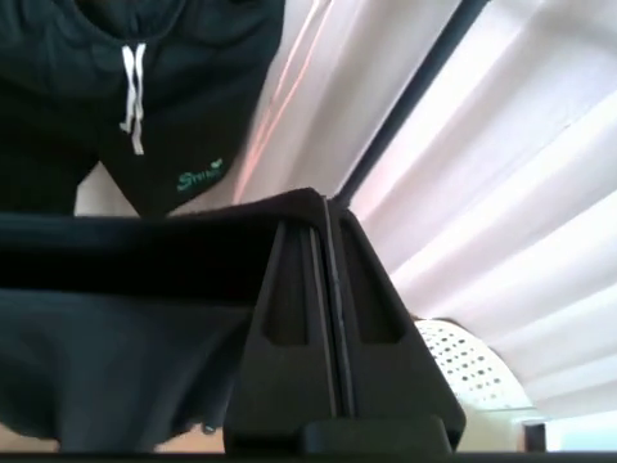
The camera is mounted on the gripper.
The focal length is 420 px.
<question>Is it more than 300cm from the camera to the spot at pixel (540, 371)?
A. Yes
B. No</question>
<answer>B</answer>
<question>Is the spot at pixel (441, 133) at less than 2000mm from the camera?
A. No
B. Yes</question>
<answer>B</answer>
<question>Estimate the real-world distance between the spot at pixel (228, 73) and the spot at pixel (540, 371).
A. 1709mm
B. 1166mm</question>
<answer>B</answer>
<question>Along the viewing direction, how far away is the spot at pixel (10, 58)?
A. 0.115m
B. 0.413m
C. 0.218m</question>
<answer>B</answer>
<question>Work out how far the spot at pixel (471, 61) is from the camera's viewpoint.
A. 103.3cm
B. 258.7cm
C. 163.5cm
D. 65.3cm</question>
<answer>D</answer>
